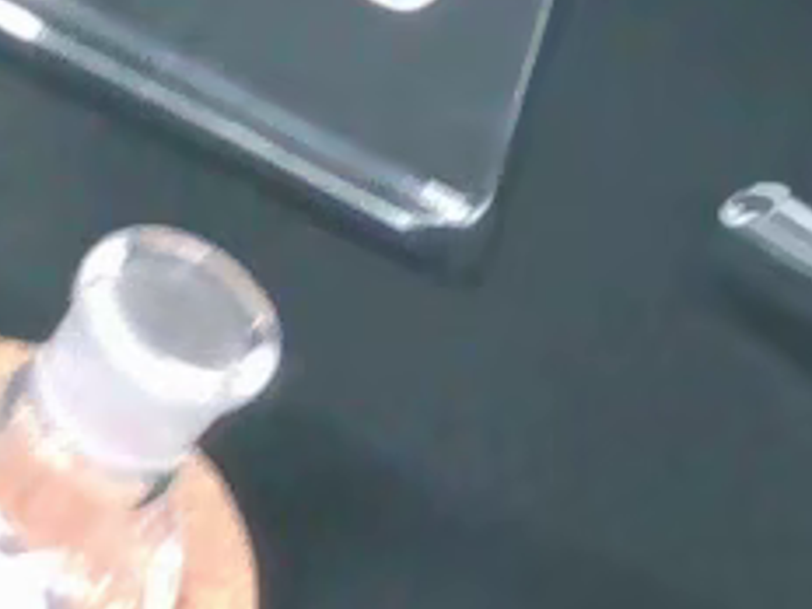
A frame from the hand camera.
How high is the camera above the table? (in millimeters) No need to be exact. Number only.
316

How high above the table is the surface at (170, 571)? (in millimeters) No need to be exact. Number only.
36

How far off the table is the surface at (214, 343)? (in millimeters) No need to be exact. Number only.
98

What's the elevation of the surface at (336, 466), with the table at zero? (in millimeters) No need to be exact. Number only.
0

